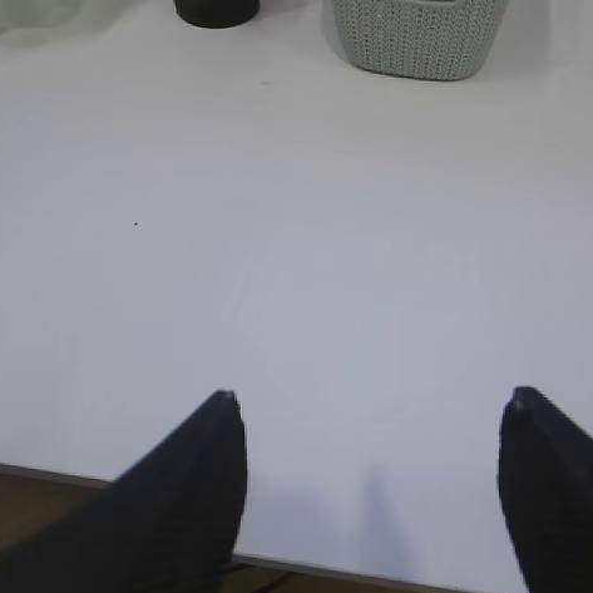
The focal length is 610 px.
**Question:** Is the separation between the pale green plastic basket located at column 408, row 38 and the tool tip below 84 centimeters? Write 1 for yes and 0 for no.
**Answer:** 1

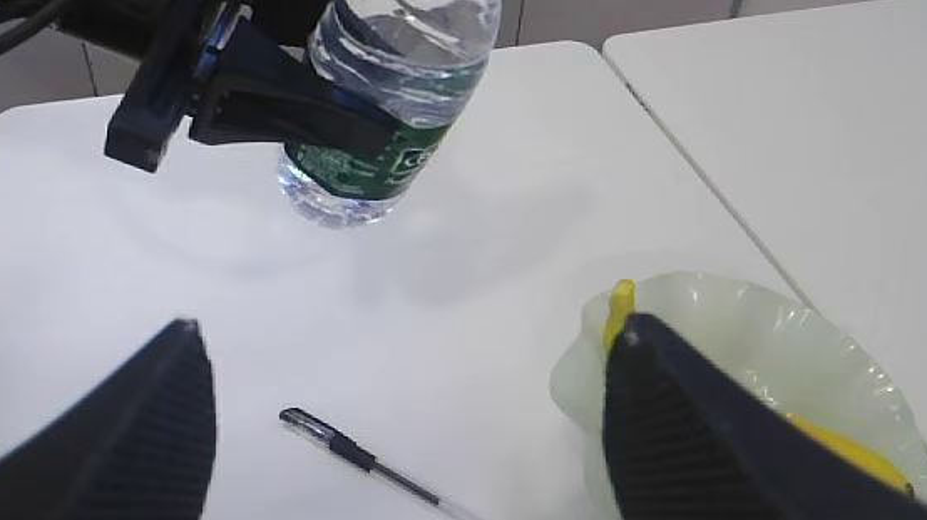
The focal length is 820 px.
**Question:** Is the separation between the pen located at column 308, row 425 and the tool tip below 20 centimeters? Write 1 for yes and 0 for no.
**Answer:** 0

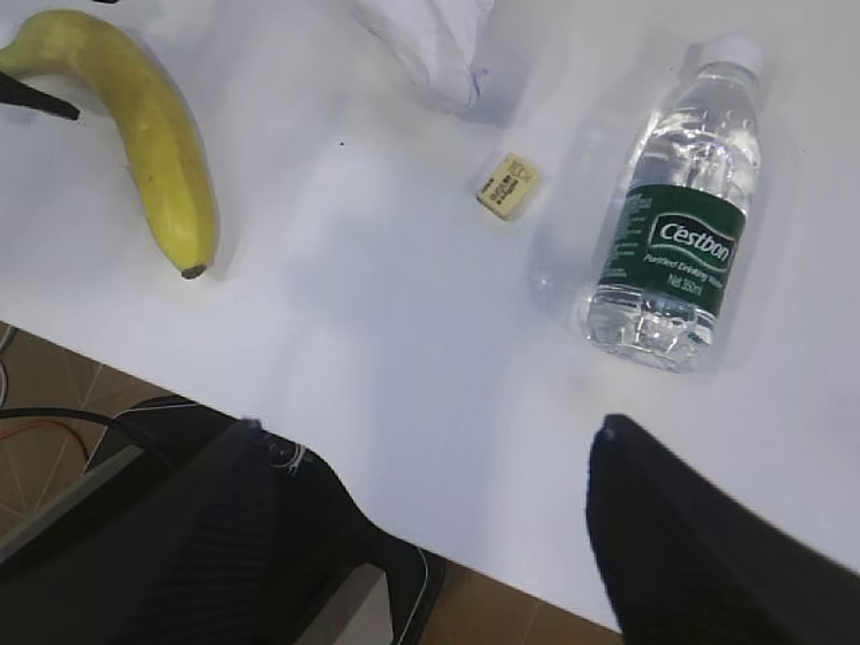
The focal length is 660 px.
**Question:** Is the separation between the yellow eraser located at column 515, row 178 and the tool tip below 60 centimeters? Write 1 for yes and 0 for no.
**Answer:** 1

